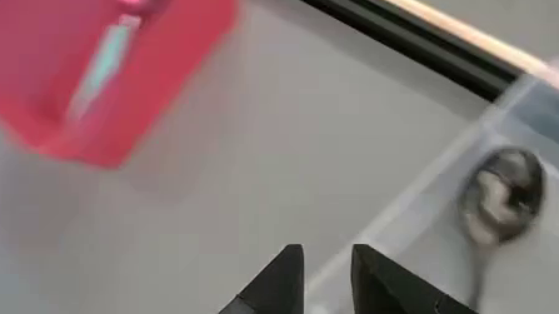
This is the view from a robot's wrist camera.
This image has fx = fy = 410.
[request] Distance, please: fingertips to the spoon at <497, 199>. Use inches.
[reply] It measures 6.2 in.
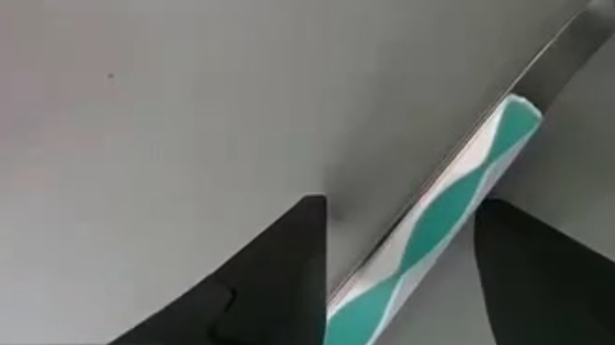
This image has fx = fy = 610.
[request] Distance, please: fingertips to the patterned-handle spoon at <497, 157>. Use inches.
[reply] It measures 1.2 in.
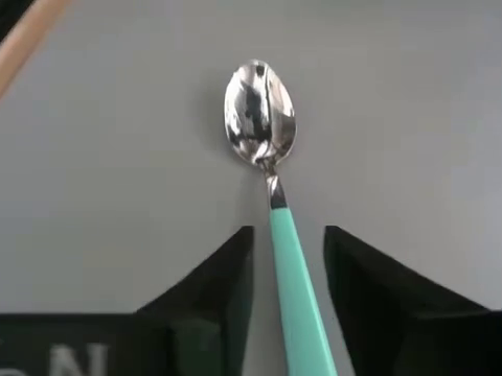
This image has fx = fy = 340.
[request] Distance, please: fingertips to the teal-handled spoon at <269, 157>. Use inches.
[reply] It measures 2.9 in.
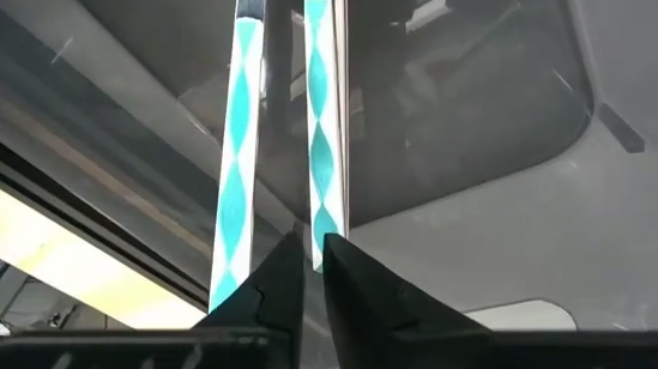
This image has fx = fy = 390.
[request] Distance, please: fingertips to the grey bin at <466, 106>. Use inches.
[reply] It measures 2.9 in.
